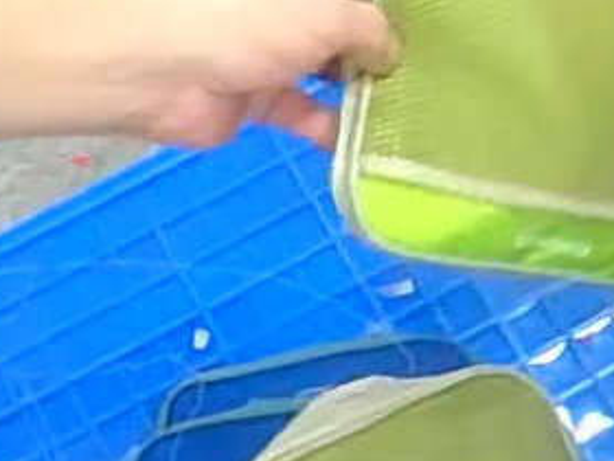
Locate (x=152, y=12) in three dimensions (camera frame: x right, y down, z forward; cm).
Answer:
(-5.4, -7.6, 44.9)

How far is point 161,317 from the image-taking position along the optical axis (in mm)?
743

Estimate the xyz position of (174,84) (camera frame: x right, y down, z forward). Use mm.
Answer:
(-48, -52, 458)

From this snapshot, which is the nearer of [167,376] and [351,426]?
[351,426]

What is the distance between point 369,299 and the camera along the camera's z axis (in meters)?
0.765

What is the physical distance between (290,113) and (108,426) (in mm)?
265

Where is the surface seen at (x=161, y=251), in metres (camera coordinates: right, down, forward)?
(-0.087, 0.012, 0.754)

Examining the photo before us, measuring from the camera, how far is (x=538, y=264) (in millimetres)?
553

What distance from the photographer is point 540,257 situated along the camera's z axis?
0.553 meters

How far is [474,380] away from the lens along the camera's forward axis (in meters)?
0.680

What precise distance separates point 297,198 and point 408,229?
9.66 inches

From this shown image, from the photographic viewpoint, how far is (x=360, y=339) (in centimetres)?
74.5

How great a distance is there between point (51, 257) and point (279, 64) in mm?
310

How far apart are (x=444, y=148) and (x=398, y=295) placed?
22.1 centimetres

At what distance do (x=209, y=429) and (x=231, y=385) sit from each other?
0.035 m

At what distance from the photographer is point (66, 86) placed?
43.7 cm

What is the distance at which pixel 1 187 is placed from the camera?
3.729 ft

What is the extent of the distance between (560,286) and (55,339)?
29.9 cm

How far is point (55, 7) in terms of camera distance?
0.431m
